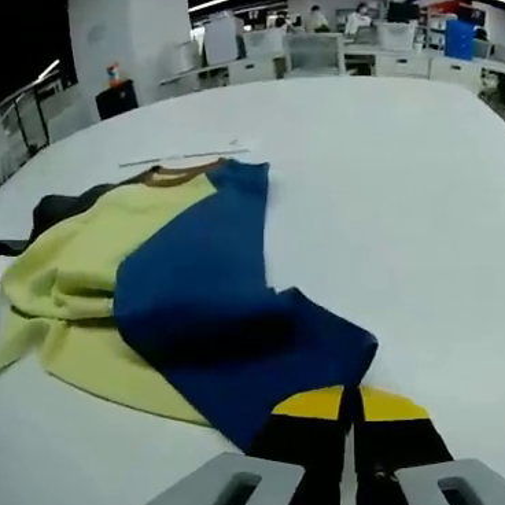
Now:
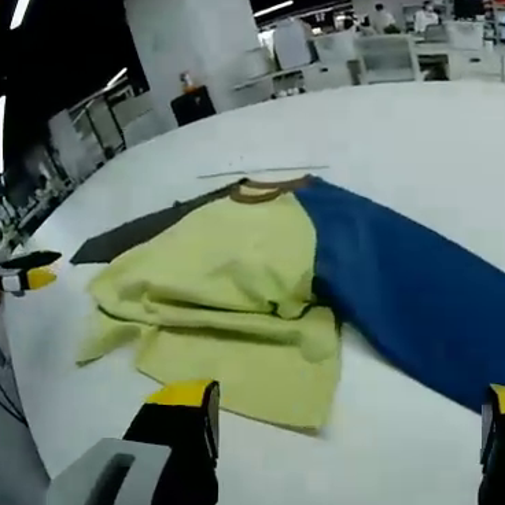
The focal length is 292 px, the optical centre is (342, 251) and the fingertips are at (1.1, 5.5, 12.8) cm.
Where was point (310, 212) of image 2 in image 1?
[221, 192]
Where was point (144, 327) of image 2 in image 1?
[53, 322]
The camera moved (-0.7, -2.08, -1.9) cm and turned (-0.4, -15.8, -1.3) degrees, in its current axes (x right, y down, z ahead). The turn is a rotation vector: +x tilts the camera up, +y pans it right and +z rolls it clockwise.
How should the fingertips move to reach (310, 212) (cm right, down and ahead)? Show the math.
Same point in image 1: (221, 192)
Lens distortion: too large to triangulate
Depth by eye ≈ 31.4 cm
Right of the camera = (x - centre x) × depth / focal length = (310 - 342) × 31.4 / 292 = -3.4 cm
Down from the camera = (y - centre y) × depth / focal length = (212 - 251) × 31.4 / 292 = -4.2 cm
Offset = (right, down, depth) - fingertips = (-3.4, -4.2, 31.4) - (1.1, 5.5, 12.8) = (-4.5, -9.7, 18.6) cm
Is that point where the fingertips would close? no
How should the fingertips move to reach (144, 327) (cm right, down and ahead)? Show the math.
Same point in image 1: (53, 322)
Lens distortion: too large to triangulate
Depth by eye ≈ 24.3 cm
Right of the camera ≈ -20.3 cm
Down from the camera ≈ 7.8 cm
Offset = (right, down, depth) - fingertips = (-20.3, 7.8, 24.3) - (1.1, 5.5, 12.8) = (-21.4, 2.3, 11.5) cm
Is that point where the fingertips would close? no
